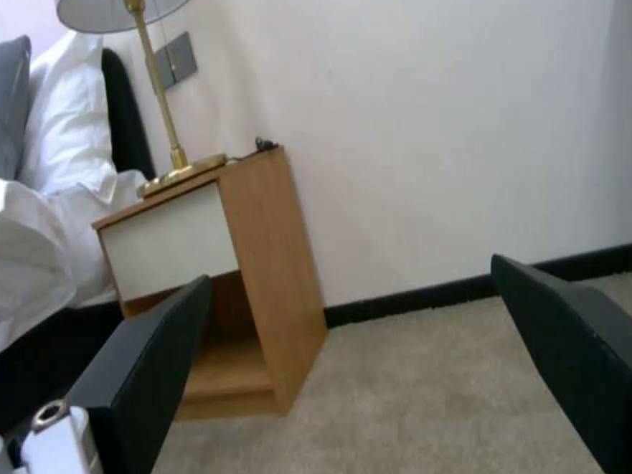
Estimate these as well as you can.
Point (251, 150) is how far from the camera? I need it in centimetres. 105.4 cm
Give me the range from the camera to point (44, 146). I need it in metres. 0.986 m
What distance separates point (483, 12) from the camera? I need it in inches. 30.4 in
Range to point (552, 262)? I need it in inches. 32.6 in
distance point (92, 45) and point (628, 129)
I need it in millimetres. 1397 mm
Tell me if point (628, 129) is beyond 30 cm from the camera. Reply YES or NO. YES
